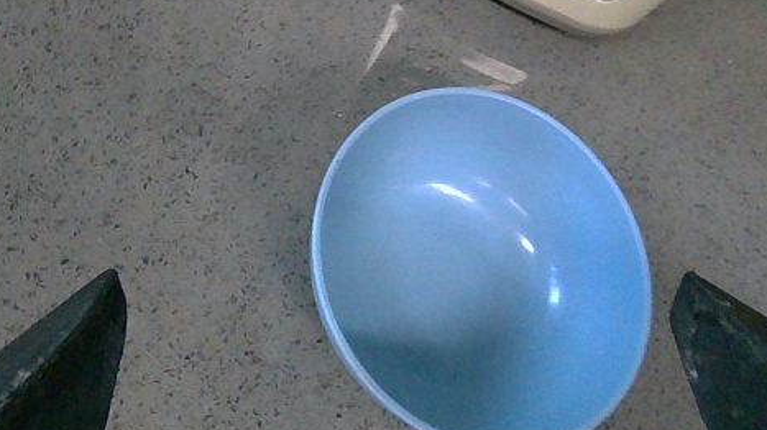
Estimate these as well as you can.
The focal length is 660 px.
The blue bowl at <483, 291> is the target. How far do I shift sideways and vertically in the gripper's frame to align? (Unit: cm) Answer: right: 5.9 cm; down: 12.7 cm
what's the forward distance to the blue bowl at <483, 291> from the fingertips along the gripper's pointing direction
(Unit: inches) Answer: ~5.7 in
